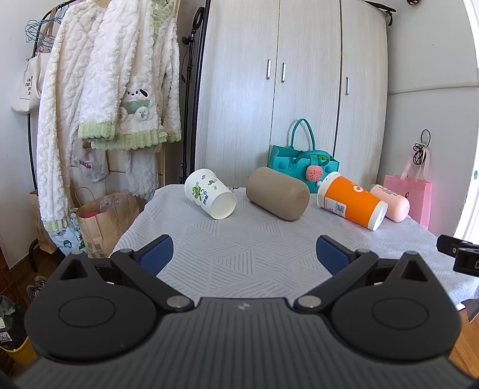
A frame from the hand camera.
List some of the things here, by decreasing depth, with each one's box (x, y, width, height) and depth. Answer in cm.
1. black tripod stand: [180, 7, 24, 176]; 107.1 cm
2. white tote bag: [74, 140, 35, 43]; 101.2 cm
3. white wardrobe: [195, 0, 192, 187]; 93.8 cm
4. teal handbag: [268, 118, 71, 75]; 87.0 cm
5. brown paper bag: [76, 192, 63, 66]; 80.0 cm
6. pink gift bag: [383, 144, 49, 85]; 76.4 cm
7. orange paper cup: [317, 172, 71, 59]; 41.5 cm
8. pink bottle: [369, 184, 41, 38]; 40.3 cm
9. white paper cup: [184, 168, 53, 52]; 37.7 cm
10. brown cylindrical container: [246, 167, 64, 54]; 37.3 cm

